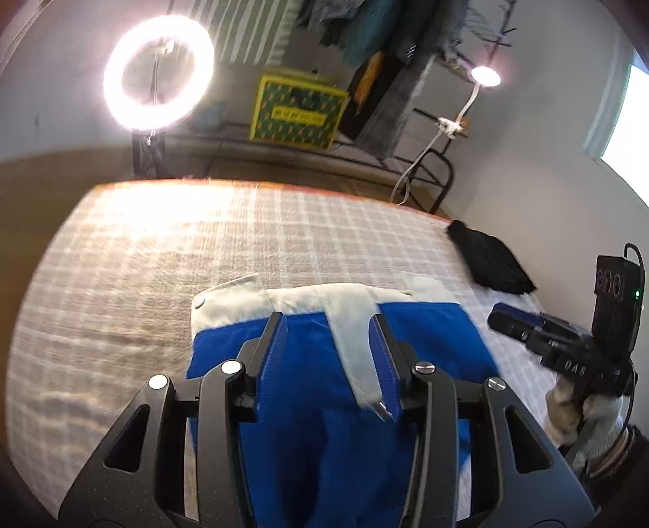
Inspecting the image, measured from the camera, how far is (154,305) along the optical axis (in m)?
0.263

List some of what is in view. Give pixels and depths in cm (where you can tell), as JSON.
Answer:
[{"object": "ring light", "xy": [158, 77]}, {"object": "folded black garment", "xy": [491, 260], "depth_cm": 51.6}, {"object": "checked bed cover", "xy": [162, 252], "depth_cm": 32.3}, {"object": "yellow-green box", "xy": [298, 110], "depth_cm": 84.1}]

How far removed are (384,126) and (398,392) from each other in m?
0.962

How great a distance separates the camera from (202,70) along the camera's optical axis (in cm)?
39.3

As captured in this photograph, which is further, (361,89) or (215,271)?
(361,89)

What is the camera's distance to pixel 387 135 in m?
0.838

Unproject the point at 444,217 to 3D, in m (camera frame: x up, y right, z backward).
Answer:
(0.313, 0.880, -1.677)

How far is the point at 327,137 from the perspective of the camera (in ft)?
3.131

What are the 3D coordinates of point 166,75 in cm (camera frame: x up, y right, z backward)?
(38.0, -32.6, -33.3)

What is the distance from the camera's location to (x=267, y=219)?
1.441 feet

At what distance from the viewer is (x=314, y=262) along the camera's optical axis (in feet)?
1.326

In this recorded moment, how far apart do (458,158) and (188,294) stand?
189.8 cm

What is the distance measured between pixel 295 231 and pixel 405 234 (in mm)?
256

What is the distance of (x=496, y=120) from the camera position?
1.213 m

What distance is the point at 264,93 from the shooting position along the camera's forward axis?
76.5 centimetres

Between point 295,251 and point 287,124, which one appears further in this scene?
point 287,124

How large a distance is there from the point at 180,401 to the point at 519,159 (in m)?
1.724

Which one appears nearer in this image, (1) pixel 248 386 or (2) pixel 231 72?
(1) pixel 248 386
